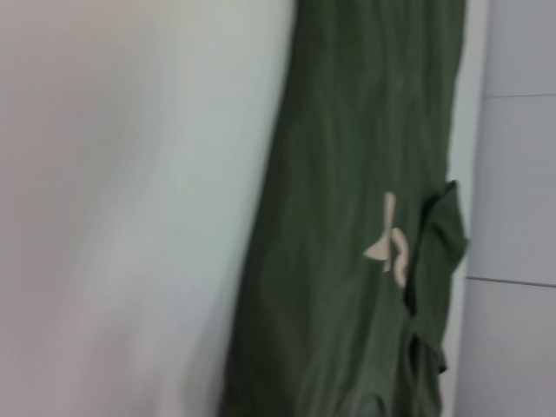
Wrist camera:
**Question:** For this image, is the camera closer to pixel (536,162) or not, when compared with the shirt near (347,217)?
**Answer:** No

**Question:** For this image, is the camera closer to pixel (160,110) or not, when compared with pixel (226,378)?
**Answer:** Yes

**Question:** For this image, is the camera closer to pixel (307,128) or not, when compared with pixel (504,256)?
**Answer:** Yes

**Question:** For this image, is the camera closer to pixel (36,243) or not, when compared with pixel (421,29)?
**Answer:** Yes

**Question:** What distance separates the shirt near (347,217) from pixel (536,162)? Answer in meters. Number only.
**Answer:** 0.831

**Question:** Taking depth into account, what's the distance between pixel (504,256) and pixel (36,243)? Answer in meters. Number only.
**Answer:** 0.969

